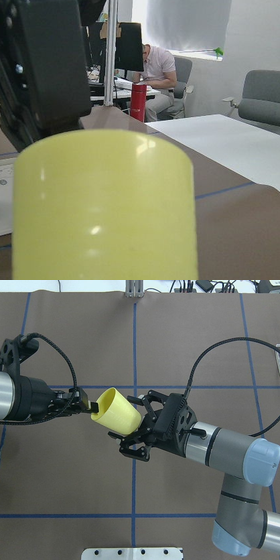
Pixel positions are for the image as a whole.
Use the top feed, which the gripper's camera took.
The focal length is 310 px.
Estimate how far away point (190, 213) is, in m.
0.121
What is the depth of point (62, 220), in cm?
10.6
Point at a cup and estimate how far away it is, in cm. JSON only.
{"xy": [103, 216], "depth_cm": 10.4}
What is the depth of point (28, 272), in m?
0.111
